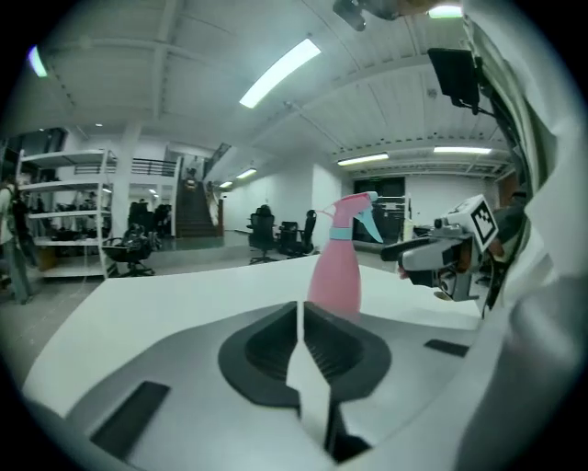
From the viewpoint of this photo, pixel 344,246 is 18.6 cm away.
